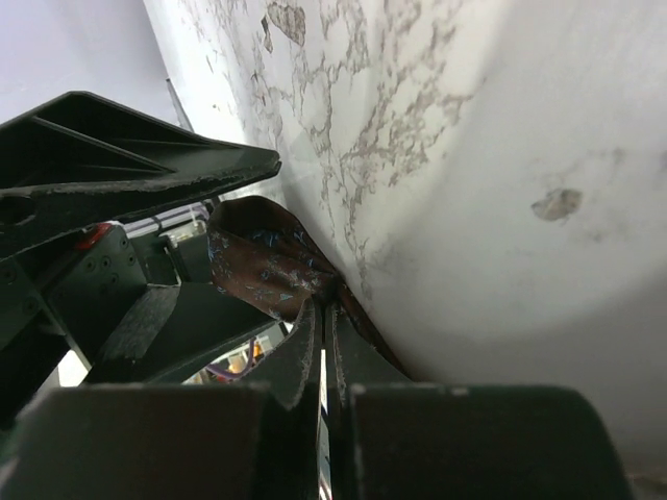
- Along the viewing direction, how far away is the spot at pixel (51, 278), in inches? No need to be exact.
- It's roughly 6 in from the lens.
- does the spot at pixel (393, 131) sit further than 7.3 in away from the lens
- No.
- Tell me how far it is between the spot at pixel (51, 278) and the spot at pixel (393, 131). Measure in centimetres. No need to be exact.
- I'd say 14 cm.
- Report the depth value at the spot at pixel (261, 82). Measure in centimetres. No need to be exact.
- Depth: 15 cm.
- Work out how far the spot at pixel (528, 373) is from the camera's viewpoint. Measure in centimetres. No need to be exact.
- Maybe 7 cm.
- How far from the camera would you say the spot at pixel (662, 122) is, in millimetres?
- Maybe 35 mm.
